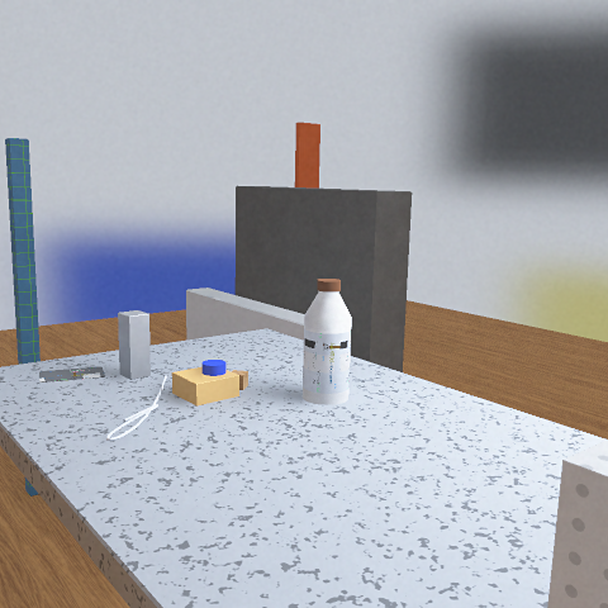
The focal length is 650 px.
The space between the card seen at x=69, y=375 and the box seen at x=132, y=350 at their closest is 20 mm.
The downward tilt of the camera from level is 11 deg.
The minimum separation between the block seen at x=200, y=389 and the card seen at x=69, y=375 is 126 mm.
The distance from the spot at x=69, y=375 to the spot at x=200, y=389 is 231 mm.
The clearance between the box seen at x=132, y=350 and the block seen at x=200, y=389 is 85 mm.
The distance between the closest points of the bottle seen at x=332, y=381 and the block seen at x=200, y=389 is 82 mm.
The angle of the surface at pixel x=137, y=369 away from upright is 0 deg.
